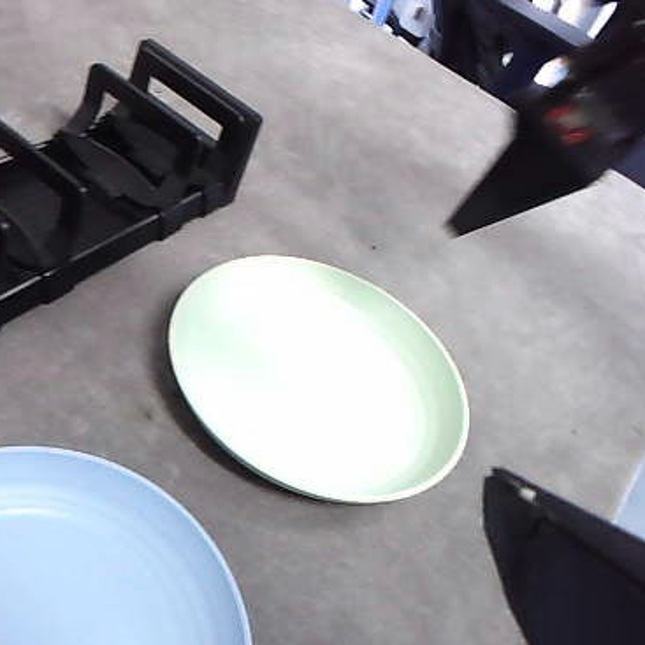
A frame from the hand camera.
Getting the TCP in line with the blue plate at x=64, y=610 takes 72 millimeters to the left and 181 millimeters down.
